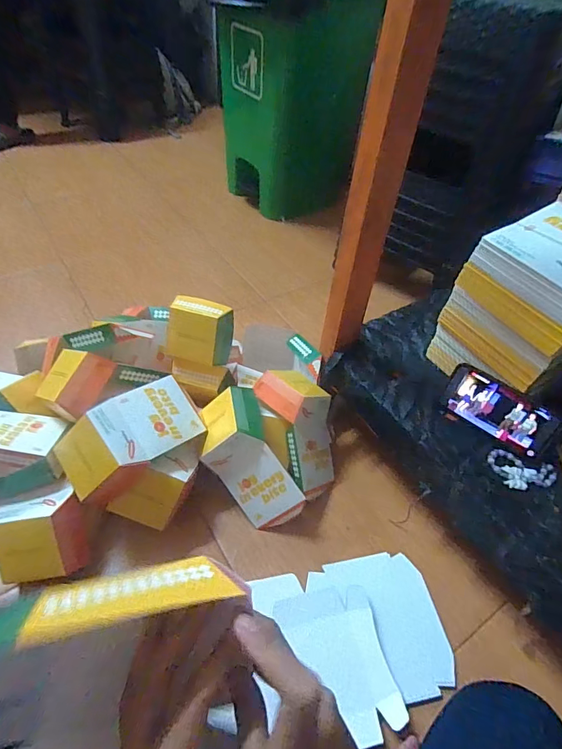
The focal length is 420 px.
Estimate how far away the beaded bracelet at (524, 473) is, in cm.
60.1
